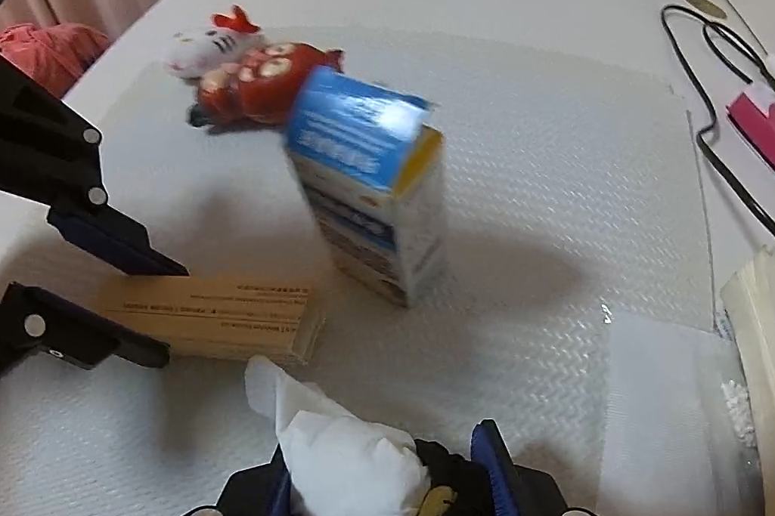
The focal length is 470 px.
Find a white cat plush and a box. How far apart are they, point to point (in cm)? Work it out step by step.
White cat plush: pixel (203, 51), depth ≈ 22.3 cm
Box: pixel (363, 150), depth ≈ 10.4 cm
Gap in the image plane ≈ 15.1 cm
Depth gap = 22.3 - 10.4 = 11.9 cm
Distance = sqrt(gap in the image plane^2 + depth gap^2) = sqrt(15.1^2 + 11.9^2) = 19.2 cm
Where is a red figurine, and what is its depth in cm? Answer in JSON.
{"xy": [258, 88], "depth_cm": 18.9}
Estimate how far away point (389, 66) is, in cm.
23.6
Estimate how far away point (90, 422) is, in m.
0.15
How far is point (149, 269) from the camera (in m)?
0.15
